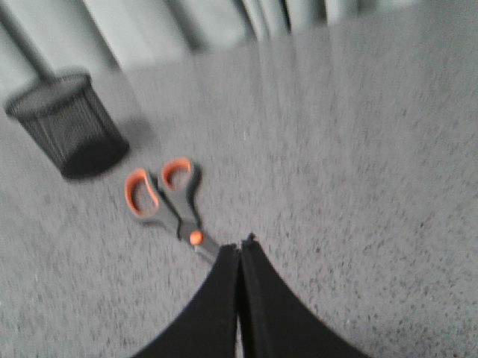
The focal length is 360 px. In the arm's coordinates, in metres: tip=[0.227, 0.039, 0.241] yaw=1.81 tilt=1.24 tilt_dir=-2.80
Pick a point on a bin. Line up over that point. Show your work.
Bin: pixel (68, 125)
Where the gripper would land: below the picture
Offset right in the picture ~ -0.197 m
Offset up in the picture ~ 0.253 m
Picture right, in the arm's axes = (cos(yaw), sin(yaw)) = (cos(1.81), sin(1.81)) = (-0.237, 0.972)
Picture up, in the arm's axes = (-sin(yaw), cos(yaw)) = (-0.972, -0.237)
Move = offset right * picture right + offset up * picture up = -0.197 * (-0.237, 0.972) + 0.253 * (-0.972, -0.237) = (-0.199, -0.251) m
Goal = tip + move = (0.227, 0.039) + (-0.199, -0.251) = (0.028, -0.212) m
Distance to move = sqrt((-0.199)**2 + (-0.251)**2) = 0.320 m
Lined up before moving (within 0.02 m)? 0.320 >= 0.02, so no
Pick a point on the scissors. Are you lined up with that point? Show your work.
Scissors: pixel (167, 200)
Where the gripper would land: below the picture
Offset right in the picture ~ -0.103 m
Offset up in the picture ~ 0.171 m
Picture right, in the arm's axes = (cos(yaw), sin(yaw)) = (cos(1.81), sin(1.81)) = (-0.237, 0.972)
Picture up, in the arm's axes = (-sin(yaw), cos(yaw)) = (-0.972, -0.237)
Move = offset right * picture right + offset up * picture up = -0.103 * (-0.237, 0.972) + 0.171 * (-0.972, -0.237) = (-0.142, -0.141) m
Goal = tip + move = (0.227, 0.039) + (-0.142, -0.141) = (0.085, -0.102) m
Distance to move = sqrt((-0.142)**2 + (-0.141)**2) = 0.200 m
Lined up (within 0.02 m)? 0.200 >= 0.02, so no
